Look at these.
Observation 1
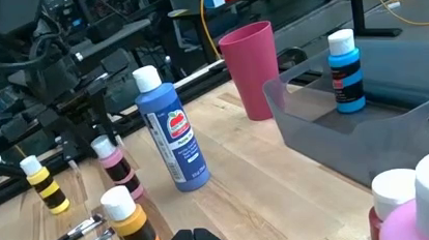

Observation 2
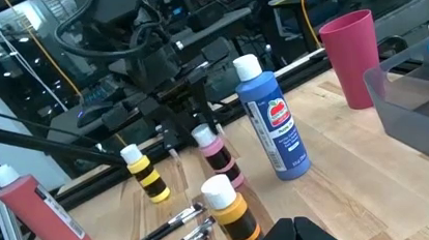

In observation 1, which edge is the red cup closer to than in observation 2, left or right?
left
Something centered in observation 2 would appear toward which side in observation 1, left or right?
left
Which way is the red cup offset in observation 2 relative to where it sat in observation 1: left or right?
right
